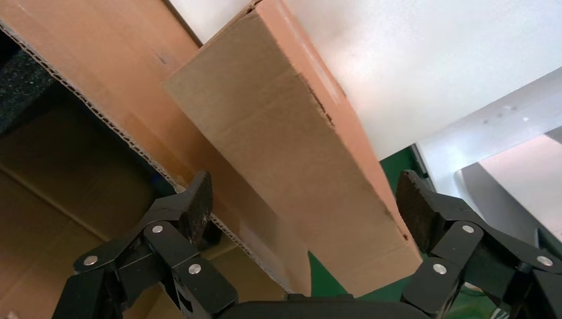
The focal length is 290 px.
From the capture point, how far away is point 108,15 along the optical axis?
0.759 ft

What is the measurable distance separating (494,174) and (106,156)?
938 millimetres

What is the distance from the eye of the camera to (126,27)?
0.245m

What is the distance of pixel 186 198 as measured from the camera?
0.421ft

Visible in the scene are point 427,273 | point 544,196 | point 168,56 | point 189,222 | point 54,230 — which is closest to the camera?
point 427,273

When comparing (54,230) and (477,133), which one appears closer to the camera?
(54,230)

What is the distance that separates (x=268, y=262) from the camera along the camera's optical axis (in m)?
0.269

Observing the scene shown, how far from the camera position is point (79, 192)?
0.454 metres

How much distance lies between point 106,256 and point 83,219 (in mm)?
431

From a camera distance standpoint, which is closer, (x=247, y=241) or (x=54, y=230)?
(x=247, y=241)

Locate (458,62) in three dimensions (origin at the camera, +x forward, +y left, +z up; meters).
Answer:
(0.340, -0.209, 0.114)

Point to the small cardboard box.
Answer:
(284, 154)

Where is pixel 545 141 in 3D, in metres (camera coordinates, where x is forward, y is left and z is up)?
(0.767, -0.703, 0.047)

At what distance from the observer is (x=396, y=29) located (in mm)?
314

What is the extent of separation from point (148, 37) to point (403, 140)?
341 mm

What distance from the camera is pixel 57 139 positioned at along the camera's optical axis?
46.0cm

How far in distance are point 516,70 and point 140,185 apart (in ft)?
2.004

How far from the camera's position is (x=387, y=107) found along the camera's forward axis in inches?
14.88
